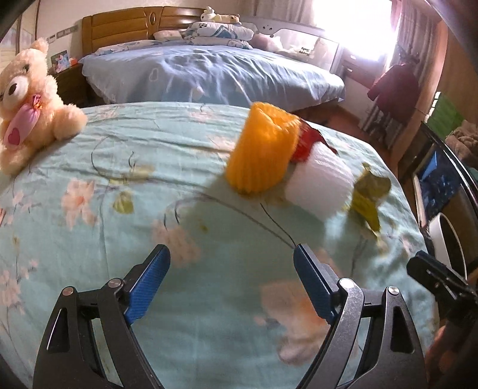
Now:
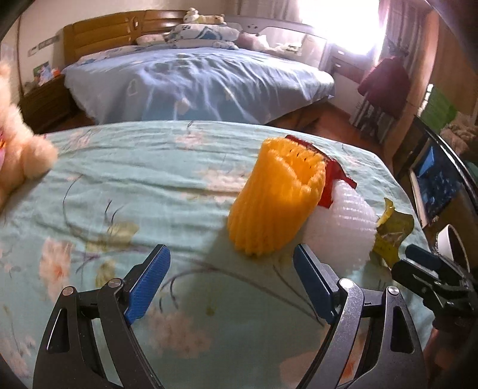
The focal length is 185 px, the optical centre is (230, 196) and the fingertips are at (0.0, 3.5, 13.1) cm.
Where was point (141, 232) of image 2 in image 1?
[157, 171]
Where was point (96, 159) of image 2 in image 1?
[121, 125]
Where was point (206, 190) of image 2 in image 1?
[212, 148]
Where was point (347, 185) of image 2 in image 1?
[327, 147]
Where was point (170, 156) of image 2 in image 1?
[185, 126]
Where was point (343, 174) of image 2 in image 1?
[322, 139]
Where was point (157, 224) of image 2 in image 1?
[171, 167]
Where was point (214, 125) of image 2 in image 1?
[223, 107]
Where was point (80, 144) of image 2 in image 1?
[107, 115]
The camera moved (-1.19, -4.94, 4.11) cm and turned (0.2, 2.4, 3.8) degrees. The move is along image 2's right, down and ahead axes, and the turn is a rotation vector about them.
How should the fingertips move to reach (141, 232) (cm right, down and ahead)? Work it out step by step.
In image 1: (157, 171)
Lens distortion: too large to triangulate
Depth by eye ~ 13.9 cm
Right of the camera ~ -7.4 cm
Down from the camera ~ 3.0 cm
Offset = (right, down, depth) - fingertips = (-7.4, 3.0, 13.9) - (0.0, 3.5, 13.1) = (-7.4, -0.5, 0.8) cm
Between the fingers? no
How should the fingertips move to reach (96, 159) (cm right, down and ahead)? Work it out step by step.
In image 1: (121, 125)
Lens distortion: too large to triangulate
Depth by eye ~ 18.9 cm
Right of the camera ~ -17.3 cm
Down from the camera ~ -4.9 cm
Offset = (right, down, depth) - fingertips = (-17.3, -4.9, 18.9) - (0.0, 3.5, 13.1) = (-17.3, -8.4, 5.8) cm
Between the fingers? no
